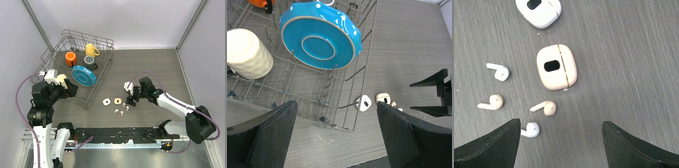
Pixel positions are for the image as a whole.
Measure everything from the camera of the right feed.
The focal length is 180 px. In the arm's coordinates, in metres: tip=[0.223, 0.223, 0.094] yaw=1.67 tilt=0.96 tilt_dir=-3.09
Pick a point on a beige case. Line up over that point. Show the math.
Beige case: pixel (557, 67)
Where the gripper would land: (556, 123)
Gap right in the picture: about -0.002 m
Gap up in the picture: about 0.064 m
Picture right, in the arm's axes = (cos(yaw), sin(yaw)) = (cos(1.67), sin(1.67)) = (-0.099, 0.995)
Picture up, in the arm's axes = (-sin(yaw), cos(yaw)) = (-0.995, -0.099)
Move = gap right * picture right + gap up * picture up = -0.002 * (-0.099, 0.995) + 0.064 * (-0.995, -0.099) = (-0.063, -0.008) m
Target = tip + move = (0.223, 0.223) + (-0.063, -0.008) = (0.160, 0.215) m
Length of the move = sqrt((-0.063)^2 + (-0.008)^2) = 0.064 m
Already lined up (within 0.02 m)? 0.064 >= 0.02, so no
